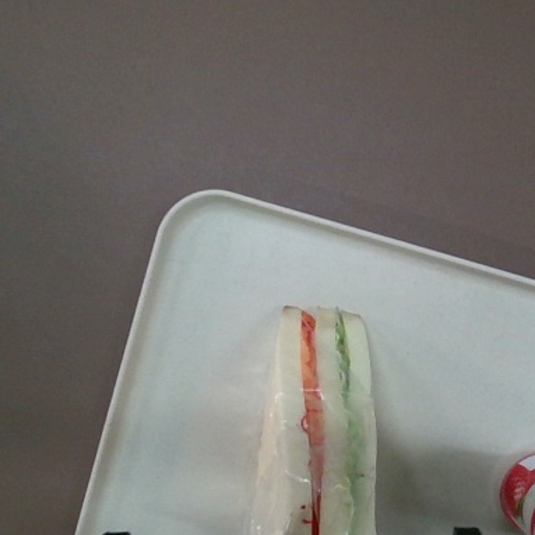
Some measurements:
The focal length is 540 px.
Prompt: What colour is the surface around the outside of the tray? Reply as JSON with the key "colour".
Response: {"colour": "greyish brown"}

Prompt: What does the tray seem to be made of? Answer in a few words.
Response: Smooth, hard plastic

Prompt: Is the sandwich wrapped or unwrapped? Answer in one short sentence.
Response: The sandwich is wrapped.

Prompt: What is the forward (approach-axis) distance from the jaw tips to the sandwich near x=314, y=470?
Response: 6.8 centimetres

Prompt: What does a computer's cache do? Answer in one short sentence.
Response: A cache keeps often-used data close at hand so it can be reached faster.

